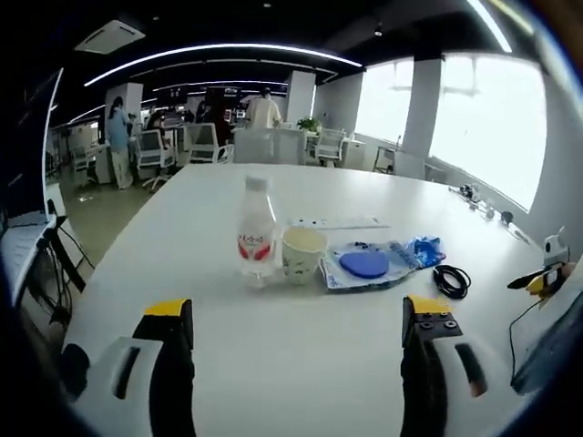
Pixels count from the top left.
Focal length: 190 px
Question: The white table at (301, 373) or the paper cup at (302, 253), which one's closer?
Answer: The white table.

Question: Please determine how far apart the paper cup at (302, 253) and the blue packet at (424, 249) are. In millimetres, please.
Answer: 341 millimetres.

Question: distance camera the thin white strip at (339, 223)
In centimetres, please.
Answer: 50.0 centimetres.

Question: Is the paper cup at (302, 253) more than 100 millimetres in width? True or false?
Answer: False.

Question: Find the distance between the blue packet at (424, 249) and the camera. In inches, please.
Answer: 15.9 inches.

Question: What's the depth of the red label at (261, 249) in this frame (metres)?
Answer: 0.256 metres.

